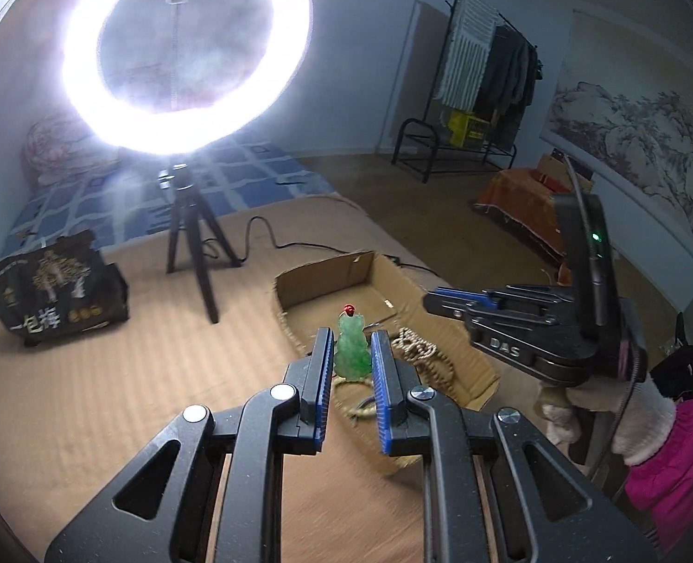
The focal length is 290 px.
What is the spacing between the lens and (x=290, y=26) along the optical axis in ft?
0.624

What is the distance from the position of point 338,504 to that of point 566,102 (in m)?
3.590

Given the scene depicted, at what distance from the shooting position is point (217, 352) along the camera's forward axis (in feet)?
1.049

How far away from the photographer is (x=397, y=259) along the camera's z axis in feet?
1.649

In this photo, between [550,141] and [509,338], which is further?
[550,141]

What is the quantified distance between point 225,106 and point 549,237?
63.68 inches

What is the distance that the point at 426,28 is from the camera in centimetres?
145.7

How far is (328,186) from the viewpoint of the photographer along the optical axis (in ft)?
2.391

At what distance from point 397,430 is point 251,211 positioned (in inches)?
22.13

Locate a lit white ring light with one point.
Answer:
[187,61]

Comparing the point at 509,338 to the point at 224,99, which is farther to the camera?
the point at 224,99

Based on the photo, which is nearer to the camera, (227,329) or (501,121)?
(227,329)

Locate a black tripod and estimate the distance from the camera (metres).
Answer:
(196,246), 0.316 metres

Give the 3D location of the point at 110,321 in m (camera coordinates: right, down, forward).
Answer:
(-0.327, 0.062, 0.293)

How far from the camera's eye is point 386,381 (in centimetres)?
8.5

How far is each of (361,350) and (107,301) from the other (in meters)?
0.350

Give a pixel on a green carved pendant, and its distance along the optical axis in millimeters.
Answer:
(352, 351), 119 millimeters

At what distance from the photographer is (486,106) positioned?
6.078 ft

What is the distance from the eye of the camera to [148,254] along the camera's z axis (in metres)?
0.410

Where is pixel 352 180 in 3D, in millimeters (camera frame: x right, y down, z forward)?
(38, -600, 1618)
